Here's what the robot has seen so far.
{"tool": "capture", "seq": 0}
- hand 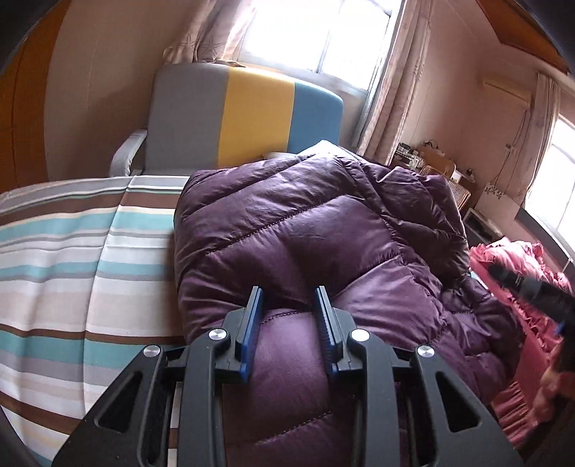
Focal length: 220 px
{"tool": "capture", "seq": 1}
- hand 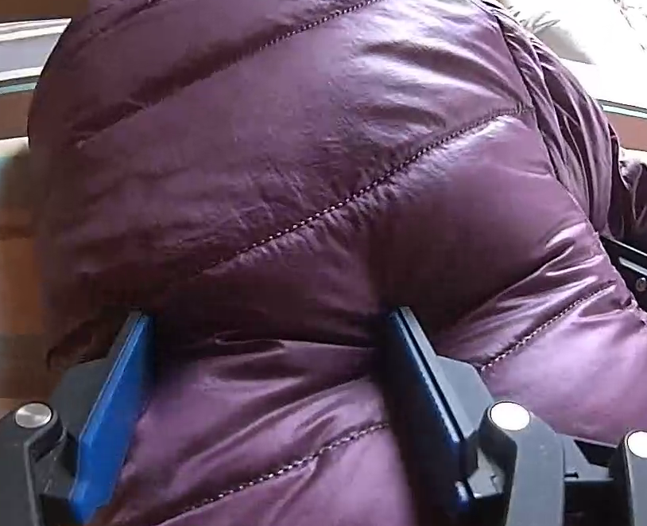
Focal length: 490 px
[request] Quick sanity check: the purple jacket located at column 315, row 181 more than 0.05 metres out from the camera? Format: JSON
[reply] {"estimate": true}
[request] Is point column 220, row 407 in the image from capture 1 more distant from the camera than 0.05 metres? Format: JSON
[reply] {"estimate": true}
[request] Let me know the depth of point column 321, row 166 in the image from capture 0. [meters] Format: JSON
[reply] {"estimate_m": 0.177}
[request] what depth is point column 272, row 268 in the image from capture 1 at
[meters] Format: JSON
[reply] {"estimate_m": 0.115}
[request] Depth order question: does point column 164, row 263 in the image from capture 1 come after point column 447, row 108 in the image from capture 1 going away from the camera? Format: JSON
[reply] {"estimate": false}
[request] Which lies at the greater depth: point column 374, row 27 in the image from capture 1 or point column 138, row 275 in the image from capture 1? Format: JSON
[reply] {"estimate": "point column 374, row 27 in the image from capture 1"}
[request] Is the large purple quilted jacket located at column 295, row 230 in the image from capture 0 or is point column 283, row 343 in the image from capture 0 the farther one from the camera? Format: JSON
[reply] {"estimate": "large purple quilted jacket located at column 295, row 230 in the image from capture 0"}
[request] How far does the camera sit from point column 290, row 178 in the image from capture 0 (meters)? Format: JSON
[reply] {"estimate_m": 0.171}
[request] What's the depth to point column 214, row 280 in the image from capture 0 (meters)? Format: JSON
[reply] {"estimate_m": 0.127}
